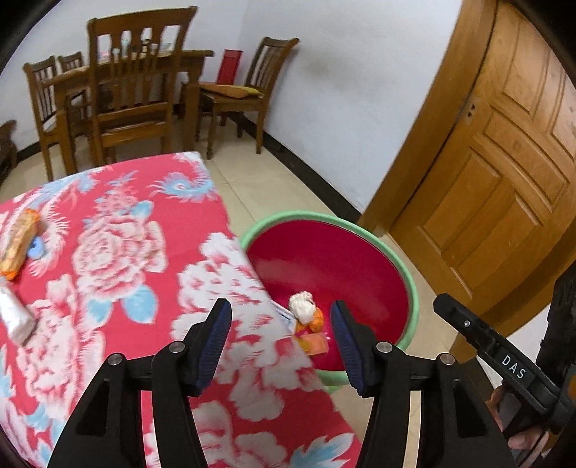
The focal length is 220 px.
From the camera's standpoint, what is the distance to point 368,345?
7.9cm

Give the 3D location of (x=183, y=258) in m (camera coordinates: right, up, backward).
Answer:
(-0.097, -0.012, -0.203)

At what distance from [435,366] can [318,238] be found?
0.31 meters

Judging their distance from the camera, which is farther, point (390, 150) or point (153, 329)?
point (390, 150)

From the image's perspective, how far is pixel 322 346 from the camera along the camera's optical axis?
41.2 cm

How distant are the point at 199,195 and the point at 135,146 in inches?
63.94

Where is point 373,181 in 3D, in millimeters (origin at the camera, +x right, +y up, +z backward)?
(458, 329, -1034)

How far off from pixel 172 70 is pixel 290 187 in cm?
98.8

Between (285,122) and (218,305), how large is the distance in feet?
5.22

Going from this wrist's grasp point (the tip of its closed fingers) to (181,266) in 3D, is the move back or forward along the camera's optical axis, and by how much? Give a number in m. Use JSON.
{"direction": "forward", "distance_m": 0.066}

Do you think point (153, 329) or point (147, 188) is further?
point (147, 188)

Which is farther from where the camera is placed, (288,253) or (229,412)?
(288,253)

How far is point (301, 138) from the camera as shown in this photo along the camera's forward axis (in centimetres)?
134.8

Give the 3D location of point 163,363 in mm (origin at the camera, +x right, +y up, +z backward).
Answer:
(-42, -41, -62)

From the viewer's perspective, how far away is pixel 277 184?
137.4 centimetres

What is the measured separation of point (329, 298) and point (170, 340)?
0.36 meters

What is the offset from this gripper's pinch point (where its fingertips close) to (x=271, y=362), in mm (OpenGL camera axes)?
(-9, -58, -29)

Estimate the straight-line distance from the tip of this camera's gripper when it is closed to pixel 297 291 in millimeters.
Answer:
343

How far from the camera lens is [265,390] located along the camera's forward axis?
0.14 meters

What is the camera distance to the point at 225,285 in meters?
0.20

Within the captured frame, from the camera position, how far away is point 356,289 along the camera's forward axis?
15.36 inches

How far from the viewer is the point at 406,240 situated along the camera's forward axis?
1.20 meters

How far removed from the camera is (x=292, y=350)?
17.1 cm

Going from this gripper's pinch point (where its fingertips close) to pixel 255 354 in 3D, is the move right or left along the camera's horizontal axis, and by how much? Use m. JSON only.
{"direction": "left", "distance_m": 0.022}

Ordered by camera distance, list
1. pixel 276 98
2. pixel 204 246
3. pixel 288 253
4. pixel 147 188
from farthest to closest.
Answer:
pixel 276 98
pixel 288 253
pixel 147 188
pixel 204 246

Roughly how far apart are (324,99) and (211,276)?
1.29 metres

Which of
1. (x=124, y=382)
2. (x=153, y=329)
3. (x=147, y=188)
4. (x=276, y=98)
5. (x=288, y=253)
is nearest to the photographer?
(x=124, y=382)
